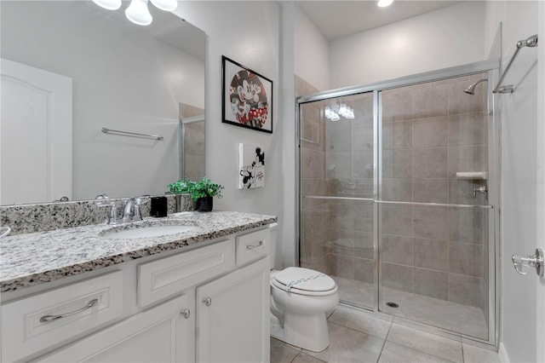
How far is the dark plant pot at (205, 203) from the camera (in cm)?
158.7
